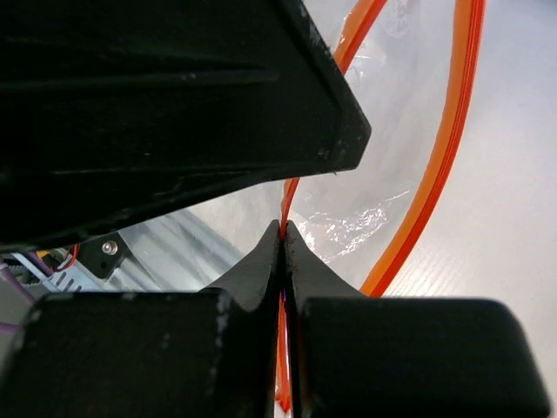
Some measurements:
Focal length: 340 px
Of pixel (149, 83) and pixel (550, 276), the one in front from the camera's view is pixel (149, 83).
When pixel (135, 159) and pixel (199, 250) are compared by camera distance, the farther is pixel (199, 250).
Measured from the camera, pixel (488, 282) is 287 mm away.
The estimated depth of pixel (435, 227) from the camera is 297 mm.
Seen from the camera, pixel (222, 231) lies at a depth of 330 mm.
The straight-line distance between pixel (550, 276) and pixel (199, 250) is 313 mm.
